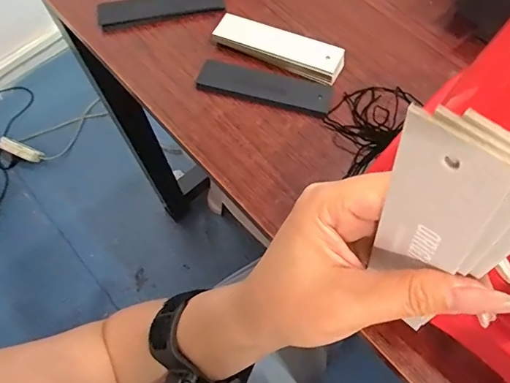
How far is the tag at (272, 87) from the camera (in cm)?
40.2
